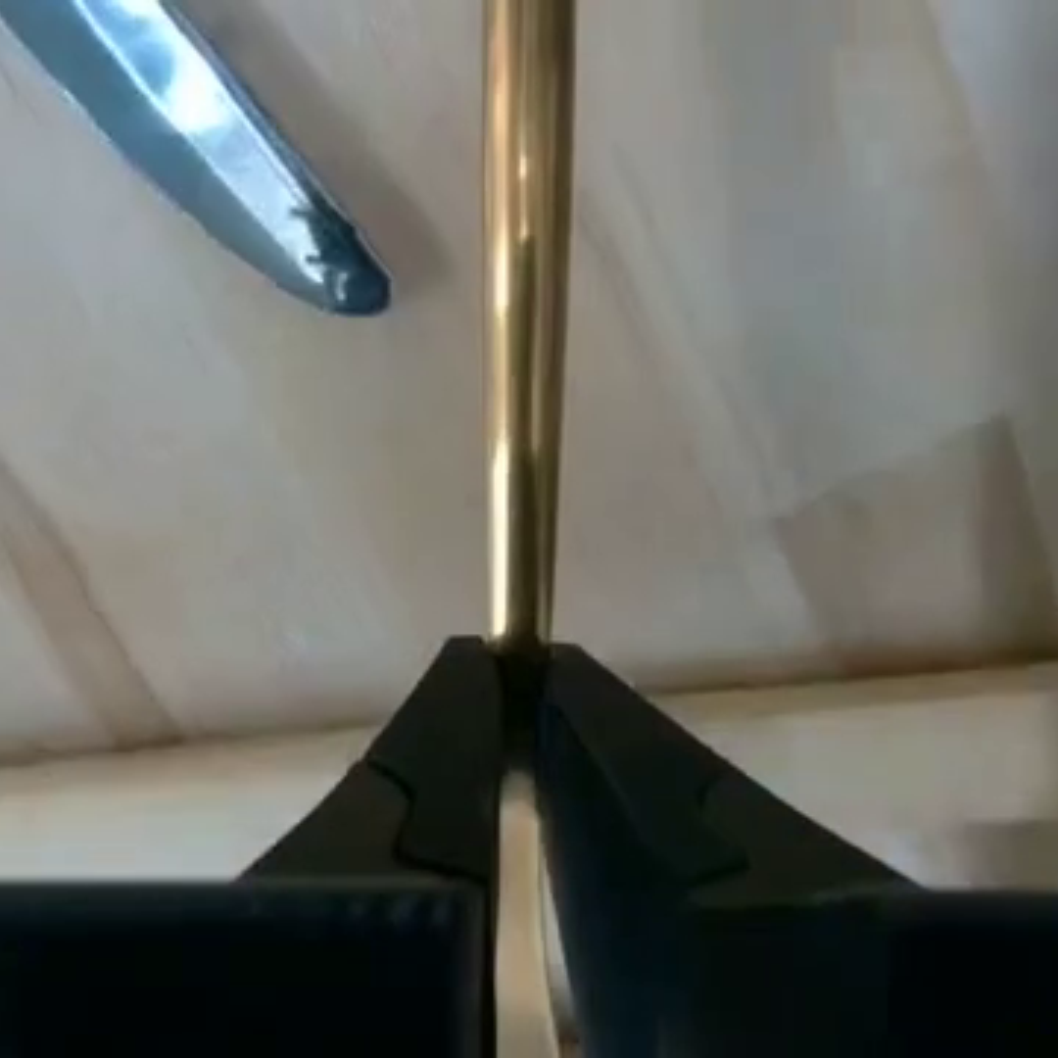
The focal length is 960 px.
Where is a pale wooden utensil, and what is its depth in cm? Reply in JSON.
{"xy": [69, 824], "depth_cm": 13.4}
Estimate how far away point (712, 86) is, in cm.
10.6
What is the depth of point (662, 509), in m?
0.12
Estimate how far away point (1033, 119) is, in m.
0.10
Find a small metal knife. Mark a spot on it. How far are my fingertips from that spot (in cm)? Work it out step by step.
Where the fingertips would meet: pixel (512, 703), depth ≈ 11.0 cm
Small metal knife: pixel (198, 148), depth ≈ 10.8 cm
Forward = object depth - fingertip depth = 10.8 - 11.0 = -0.2 cm
Right of the fingertips ≈ -3.6 cm
Down from the fingertips ≈ -6.3 cm
Distance = √(forward² + right² + down²) = √((-0.2)² + (-3.6)² + (-6.3)²) = 7.3 cm
